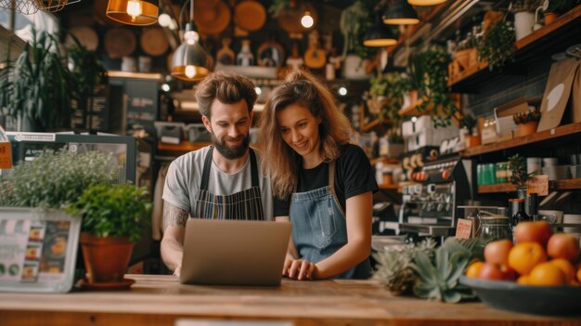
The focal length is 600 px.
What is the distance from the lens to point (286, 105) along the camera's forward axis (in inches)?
98.8

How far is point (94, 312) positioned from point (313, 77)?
1.62m

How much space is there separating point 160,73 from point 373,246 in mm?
5008

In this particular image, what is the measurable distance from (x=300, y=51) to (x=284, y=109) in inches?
289

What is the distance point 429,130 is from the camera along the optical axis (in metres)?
5.74

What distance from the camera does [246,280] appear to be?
1.86m

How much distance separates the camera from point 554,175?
3.57m

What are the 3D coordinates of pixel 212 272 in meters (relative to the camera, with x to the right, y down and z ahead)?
(-0.24, 0.34, 1.84)

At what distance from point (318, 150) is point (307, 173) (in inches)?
4.3

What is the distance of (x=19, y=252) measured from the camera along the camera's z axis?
5.55 ft

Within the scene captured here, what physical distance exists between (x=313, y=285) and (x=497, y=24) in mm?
2860

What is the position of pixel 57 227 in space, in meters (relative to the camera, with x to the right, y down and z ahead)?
(-0.67, 0.18, 1.72)

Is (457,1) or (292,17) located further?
(292,17)

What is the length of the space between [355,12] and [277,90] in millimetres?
4983

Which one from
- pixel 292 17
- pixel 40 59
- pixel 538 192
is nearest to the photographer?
pixel 538 192

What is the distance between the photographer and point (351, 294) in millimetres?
1734

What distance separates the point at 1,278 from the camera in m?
1.67

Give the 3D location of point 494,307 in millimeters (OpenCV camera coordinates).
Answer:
(517, 368, 1526)

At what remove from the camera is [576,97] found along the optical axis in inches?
138

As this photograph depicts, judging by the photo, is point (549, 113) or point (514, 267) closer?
point (514, 267)

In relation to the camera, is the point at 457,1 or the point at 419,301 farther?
the point at 457,1

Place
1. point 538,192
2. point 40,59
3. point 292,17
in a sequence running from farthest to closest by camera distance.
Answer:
point 292,17
point 40,59
point 538,192

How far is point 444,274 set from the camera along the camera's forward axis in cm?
165
